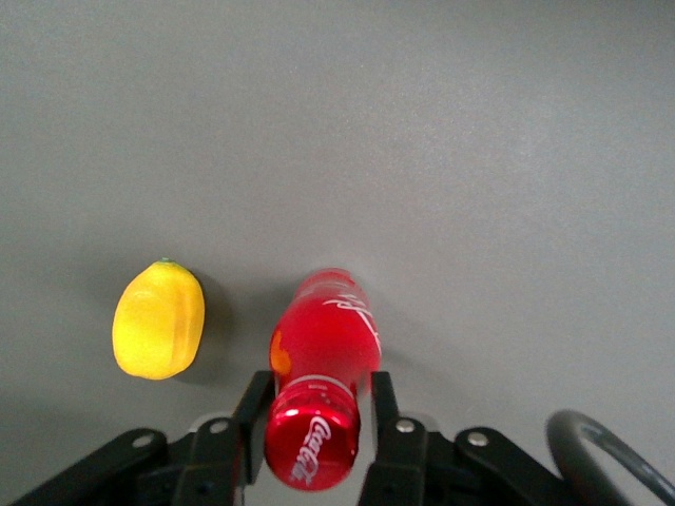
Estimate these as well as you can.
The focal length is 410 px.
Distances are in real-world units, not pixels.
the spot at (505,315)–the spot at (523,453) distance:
21 cm.
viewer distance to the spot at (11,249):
28 cm.
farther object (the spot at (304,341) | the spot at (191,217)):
The spot at (191,217).
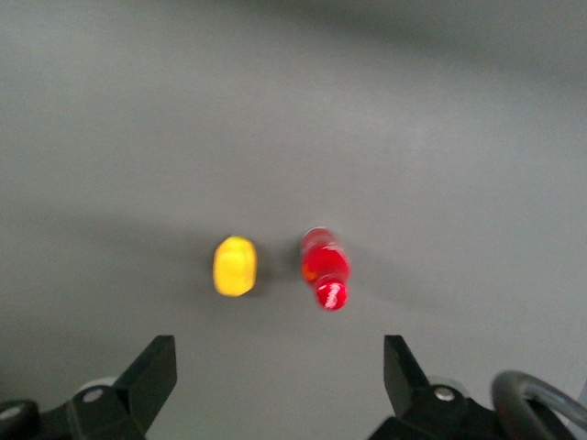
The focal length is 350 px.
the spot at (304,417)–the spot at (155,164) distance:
42 cm.
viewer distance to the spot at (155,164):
46 cm.
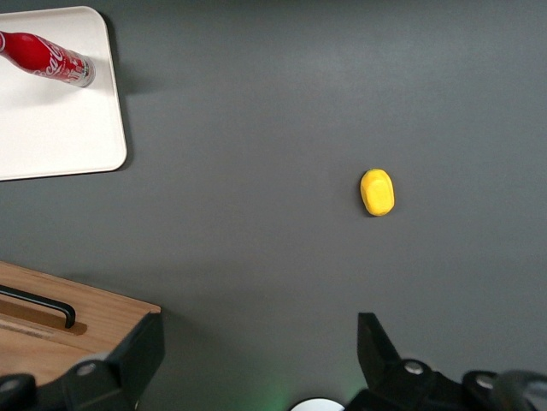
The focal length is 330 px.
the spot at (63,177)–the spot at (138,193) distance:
14 cm.
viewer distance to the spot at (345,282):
61 cm.
